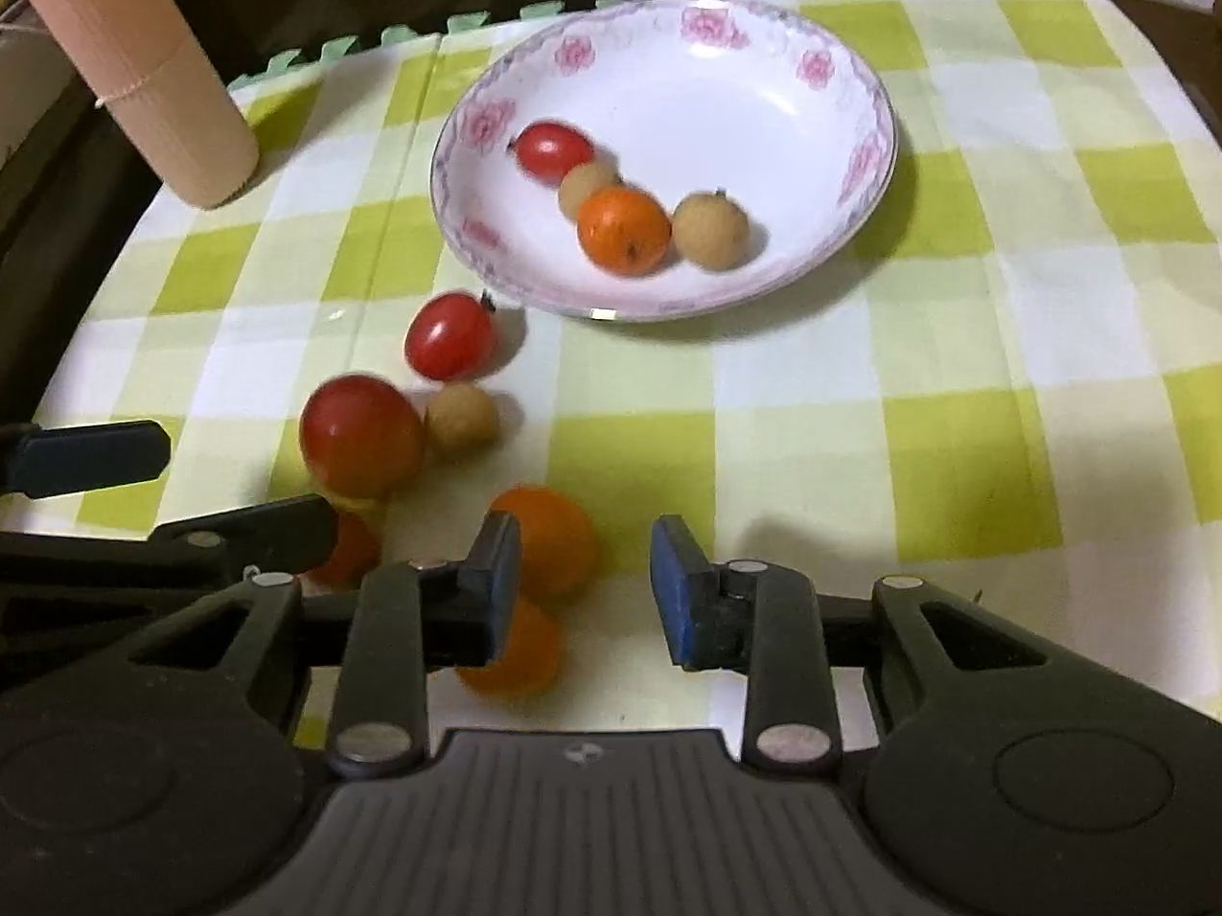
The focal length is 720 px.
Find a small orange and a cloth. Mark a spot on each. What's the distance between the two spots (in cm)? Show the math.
Small orange: at (621, 225), depth ≈ 23.9 cm
Cloth: at (1052, 394), depth ≈ 20.4 cm
Offset across the image ≈ 15.7 cm
Depth offset = 23.9 - 20.4 = 3.5 cm
Distance = sqrt(offset across the image^2 + depth offset^2) = sqrt(15.7^2 + 3.5^2) = 16.1 cm
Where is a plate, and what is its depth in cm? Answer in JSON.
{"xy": [744, 100], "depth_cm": 29.4}
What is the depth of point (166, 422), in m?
0.282
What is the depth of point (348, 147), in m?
0.354
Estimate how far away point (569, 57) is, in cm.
31.4
